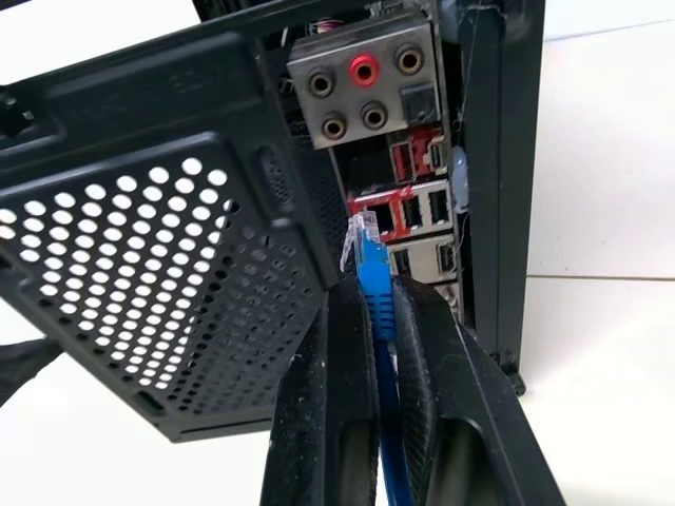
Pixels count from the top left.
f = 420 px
Say which is more distant from the camera: the point at [27, 250] or the point at [201, 97].

The point at [27, 250] is deeper.

Say which is more distant from the camera: the point at [287, 297] or the point at [139, 372].

The point at [139, 372] is deeper.

Say which is more distant from the camera: the point at [411, 18] or the point at [57, 260].

The point at [57, 260] is deeper.

Give me the depth of the point at [236, 271]. Answer in millimeters.

That's 153mm.

How far is the point at [287, 297] located from the point at [57, 260] (millimeters)?

Roughly 83mm.

what is distance between the point at [236, 271] and the point at [139, 372]
Answer in millimeters.

Somewhere around 83mm.

